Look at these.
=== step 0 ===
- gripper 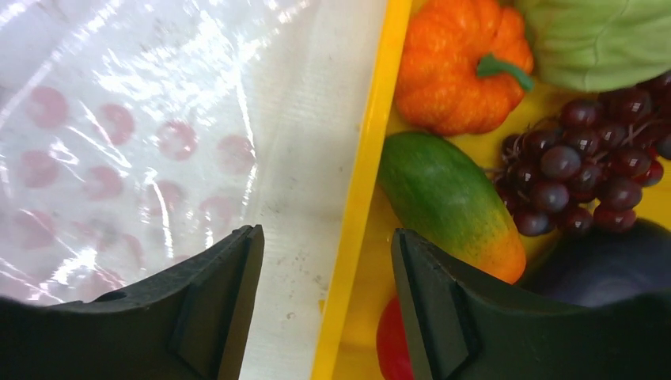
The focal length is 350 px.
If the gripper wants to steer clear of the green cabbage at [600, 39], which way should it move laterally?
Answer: Left.
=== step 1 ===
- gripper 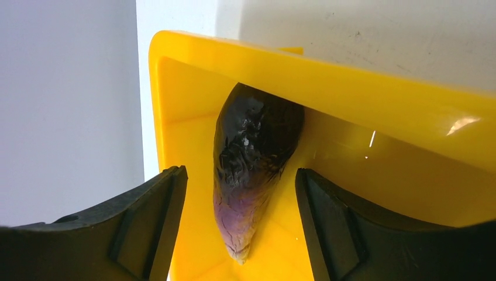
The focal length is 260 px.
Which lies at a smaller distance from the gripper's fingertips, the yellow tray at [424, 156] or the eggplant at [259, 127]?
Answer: The eggplant.
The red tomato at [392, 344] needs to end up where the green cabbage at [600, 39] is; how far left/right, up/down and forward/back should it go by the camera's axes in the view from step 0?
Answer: Right by 9.1 cm; up by 16.8 cm; back by 4.9 cm.
